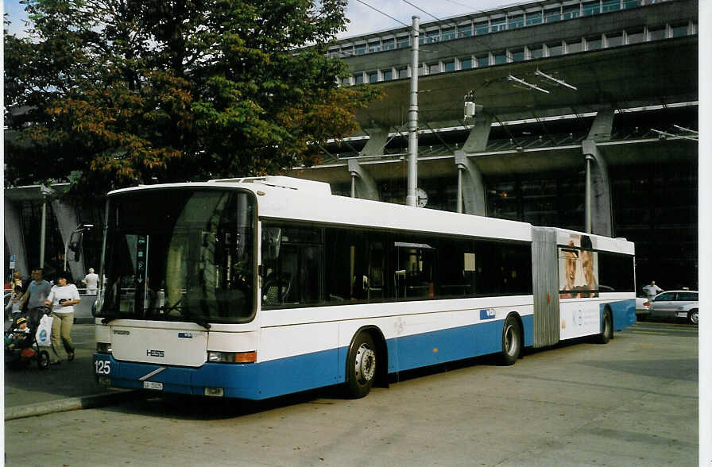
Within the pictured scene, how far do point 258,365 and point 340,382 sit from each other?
1730mm

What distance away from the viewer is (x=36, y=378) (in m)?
11.7

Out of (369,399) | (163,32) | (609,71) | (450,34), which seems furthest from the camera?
(609,71)

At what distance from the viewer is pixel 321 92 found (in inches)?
571

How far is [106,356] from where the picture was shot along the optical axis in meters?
9.48

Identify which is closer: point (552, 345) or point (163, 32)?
point (163, 32)

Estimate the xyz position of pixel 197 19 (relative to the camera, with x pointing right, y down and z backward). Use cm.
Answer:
(-265, -357, -1291)

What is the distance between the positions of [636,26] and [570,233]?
56.8 ft

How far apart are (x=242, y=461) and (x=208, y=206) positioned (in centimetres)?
325

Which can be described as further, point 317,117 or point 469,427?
point 317,117

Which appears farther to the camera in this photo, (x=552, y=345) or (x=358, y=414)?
(x=552, y=345)

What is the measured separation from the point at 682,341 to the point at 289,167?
512 inches

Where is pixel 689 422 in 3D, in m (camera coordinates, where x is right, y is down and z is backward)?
(3.91, 2.22, -9.08)

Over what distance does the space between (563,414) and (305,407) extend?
127 inches

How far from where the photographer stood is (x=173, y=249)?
9070 mm

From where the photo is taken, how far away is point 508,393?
36.9 ft

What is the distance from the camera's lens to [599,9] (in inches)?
1353

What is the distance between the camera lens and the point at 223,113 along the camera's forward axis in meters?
12.3

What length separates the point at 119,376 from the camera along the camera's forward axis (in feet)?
30.5

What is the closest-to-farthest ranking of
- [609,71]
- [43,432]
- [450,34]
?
[43,432] → [450,34] → [609,71]

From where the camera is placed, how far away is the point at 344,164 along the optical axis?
45.4 metres

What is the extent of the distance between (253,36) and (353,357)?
6.09 metres

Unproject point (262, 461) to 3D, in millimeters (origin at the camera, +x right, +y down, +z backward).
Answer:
(-826, 2022, -6844)
